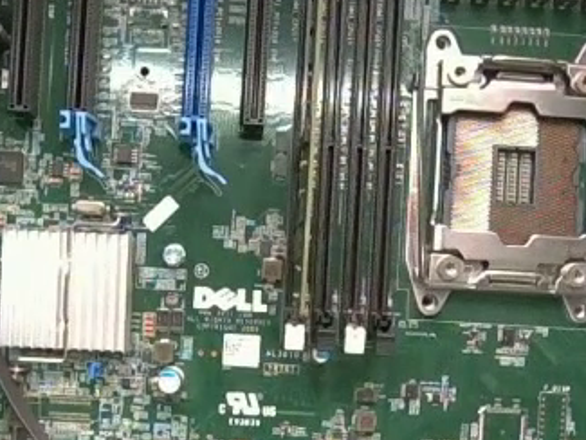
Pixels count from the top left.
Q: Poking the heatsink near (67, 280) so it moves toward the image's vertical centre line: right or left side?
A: Left.
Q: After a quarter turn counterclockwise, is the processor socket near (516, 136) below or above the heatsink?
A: Above.
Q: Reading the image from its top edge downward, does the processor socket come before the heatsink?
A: Yes.
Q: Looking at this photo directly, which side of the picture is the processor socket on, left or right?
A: Right.
